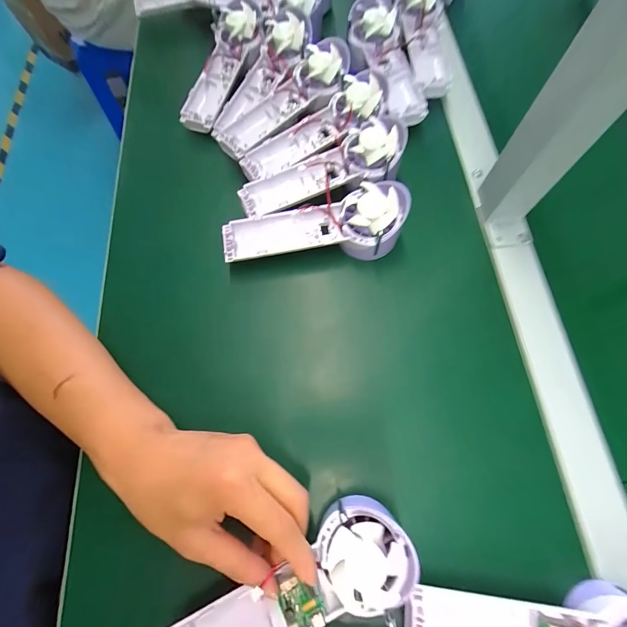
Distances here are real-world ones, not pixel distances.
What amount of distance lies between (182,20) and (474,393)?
627mm

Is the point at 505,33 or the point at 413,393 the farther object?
the point at 505,33

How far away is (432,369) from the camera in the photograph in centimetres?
47.8

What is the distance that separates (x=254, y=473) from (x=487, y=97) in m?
1.257

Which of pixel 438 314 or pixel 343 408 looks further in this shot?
pixel 343 408

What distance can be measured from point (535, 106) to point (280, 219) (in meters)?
0.230

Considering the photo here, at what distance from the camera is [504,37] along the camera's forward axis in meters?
0.820

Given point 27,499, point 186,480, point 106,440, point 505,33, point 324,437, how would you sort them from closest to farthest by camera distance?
1. point 186,480
2. point 106,440
3. point 27,499
4. point 324,437
5. point 505,33

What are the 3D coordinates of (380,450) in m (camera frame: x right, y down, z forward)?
(0.111, 0.225, 0.525)

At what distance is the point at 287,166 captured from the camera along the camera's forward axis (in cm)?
32.8

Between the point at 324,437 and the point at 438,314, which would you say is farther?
the point at 324,437

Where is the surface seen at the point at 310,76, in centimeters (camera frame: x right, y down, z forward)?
(-0.4, -27.4, 36.8)

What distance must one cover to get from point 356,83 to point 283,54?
0.107 m

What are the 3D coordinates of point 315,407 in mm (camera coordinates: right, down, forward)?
(3, 161, 547)

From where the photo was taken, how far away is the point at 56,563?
0.264 m

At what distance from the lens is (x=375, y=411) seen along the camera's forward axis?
1.722 ft

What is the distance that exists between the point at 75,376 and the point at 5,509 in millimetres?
115

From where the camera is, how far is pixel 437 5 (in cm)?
41.5

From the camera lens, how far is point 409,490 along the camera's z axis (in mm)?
499

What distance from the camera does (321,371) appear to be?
529 millimetres

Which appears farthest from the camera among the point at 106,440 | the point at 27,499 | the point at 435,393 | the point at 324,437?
the point at 324,437

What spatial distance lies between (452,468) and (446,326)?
0.220 metres

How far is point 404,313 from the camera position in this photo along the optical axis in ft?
1.461
